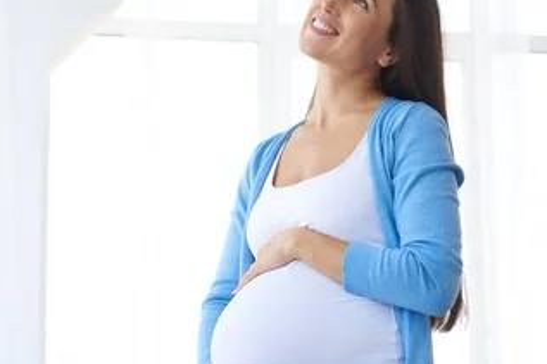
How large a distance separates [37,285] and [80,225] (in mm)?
436

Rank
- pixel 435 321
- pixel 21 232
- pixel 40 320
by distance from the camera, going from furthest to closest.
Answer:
pixel 40 320 > pixel 21 232 > pixel 435 321

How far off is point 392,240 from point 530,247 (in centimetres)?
302

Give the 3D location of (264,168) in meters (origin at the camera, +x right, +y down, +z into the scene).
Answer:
(-0.01, -0.02, 1.64)

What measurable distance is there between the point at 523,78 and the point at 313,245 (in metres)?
3.14

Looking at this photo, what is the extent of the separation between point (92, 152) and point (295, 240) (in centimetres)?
276

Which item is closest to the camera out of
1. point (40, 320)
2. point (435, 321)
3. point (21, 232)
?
point (435, 321)

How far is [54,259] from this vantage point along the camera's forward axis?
13.4 feet

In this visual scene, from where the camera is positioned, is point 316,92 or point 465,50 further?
point 465,50

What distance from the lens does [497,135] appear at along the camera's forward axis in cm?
436

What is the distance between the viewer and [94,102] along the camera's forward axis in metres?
4.15

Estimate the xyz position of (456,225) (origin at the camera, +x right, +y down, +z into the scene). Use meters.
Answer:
(0.22, 0.05, 1.39)

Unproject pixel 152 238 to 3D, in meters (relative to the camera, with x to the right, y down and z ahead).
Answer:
(-0.43, 0.20, 4.05)

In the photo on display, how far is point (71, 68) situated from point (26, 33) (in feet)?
1.15

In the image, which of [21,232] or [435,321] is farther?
[21,232]

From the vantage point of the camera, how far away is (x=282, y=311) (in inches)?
56.5

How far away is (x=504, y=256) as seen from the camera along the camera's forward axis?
4293 mm

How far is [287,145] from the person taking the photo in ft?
5.43

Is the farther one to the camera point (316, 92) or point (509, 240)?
point (509, 240)

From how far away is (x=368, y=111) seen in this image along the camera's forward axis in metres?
1.57

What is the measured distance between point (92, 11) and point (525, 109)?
1.68 m

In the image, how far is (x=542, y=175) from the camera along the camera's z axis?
4379mm

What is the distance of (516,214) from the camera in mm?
4317
